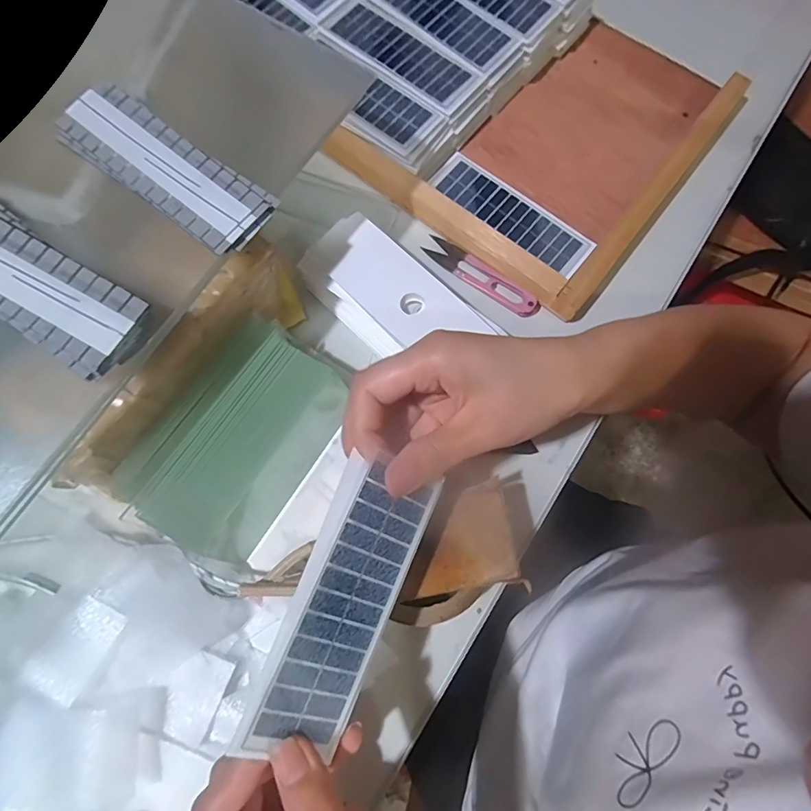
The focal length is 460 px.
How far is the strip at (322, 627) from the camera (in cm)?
21.5
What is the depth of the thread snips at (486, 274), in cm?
36.7
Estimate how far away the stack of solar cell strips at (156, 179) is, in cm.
25.2
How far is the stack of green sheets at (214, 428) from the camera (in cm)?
29.9
